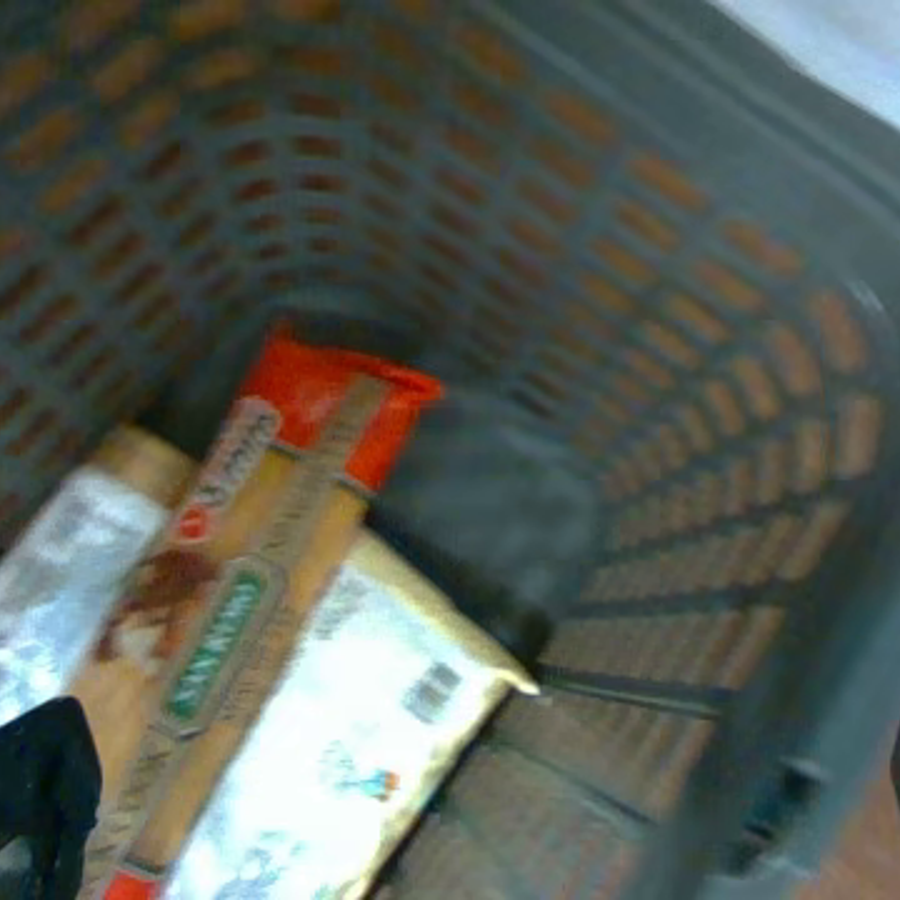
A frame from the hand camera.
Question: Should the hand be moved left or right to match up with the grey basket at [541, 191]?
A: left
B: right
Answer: B

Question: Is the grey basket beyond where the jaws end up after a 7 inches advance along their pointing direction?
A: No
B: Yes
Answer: B

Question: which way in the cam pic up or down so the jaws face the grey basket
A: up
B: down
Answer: A

